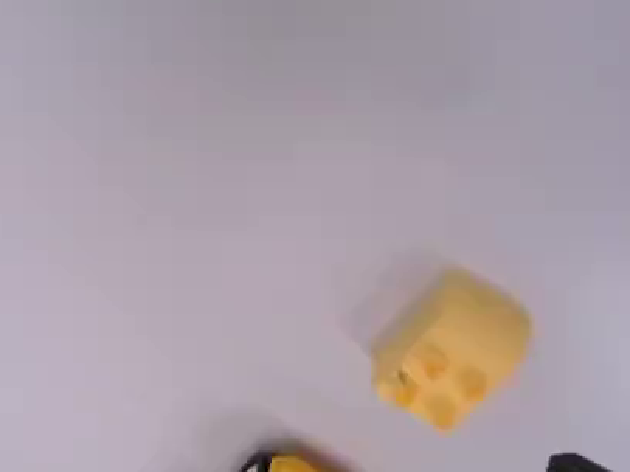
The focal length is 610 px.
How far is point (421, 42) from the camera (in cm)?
16.8
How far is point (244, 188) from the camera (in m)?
0.198
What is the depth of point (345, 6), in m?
0.166
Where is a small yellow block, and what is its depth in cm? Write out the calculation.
Location: (461, 340)
Edges: (399, 404), (506, 293)
Size in the image = sqrt((506 - 399)**2 + (404 - 293)**2) = 154 px
True size ~ 5.2 cm
Distance = focal length * true size / size in the image = 610 * 5.2 / 154 = 20.6 cm
